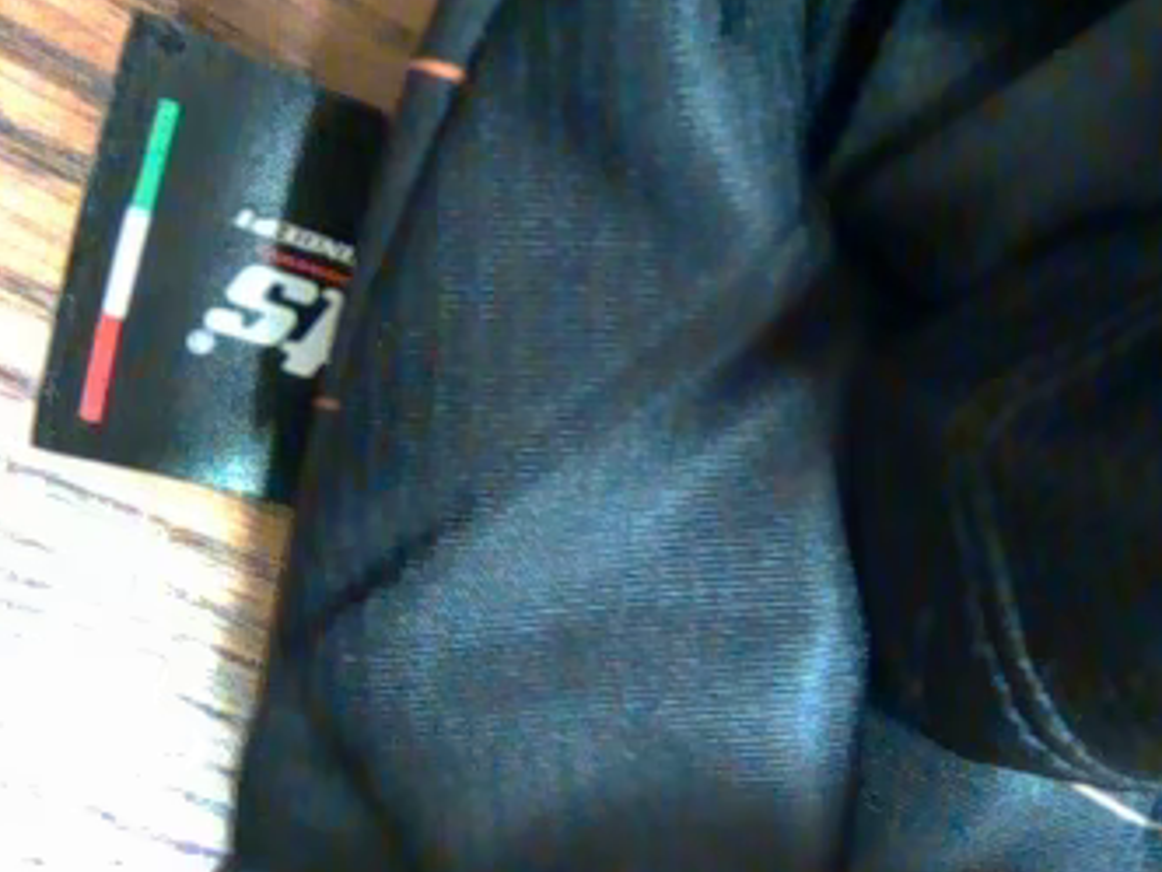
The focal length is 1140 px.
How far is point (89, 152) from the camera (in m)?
0.08
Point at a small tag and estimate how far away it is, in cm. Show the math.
Location: (208, 274)
Edge pixels: (160, 470), (261, 65)
Size in the image = sqrt((261 - 160)^2 + (470 - 65)^2) = 417 px
Physical size: about 3.0 cm
Distance = focal length * physical size / size in the image = 1140 * 3.0 / 417 = 8.2 cm
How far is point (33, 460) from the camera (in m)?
0.09
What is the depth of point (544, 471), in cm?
8.1
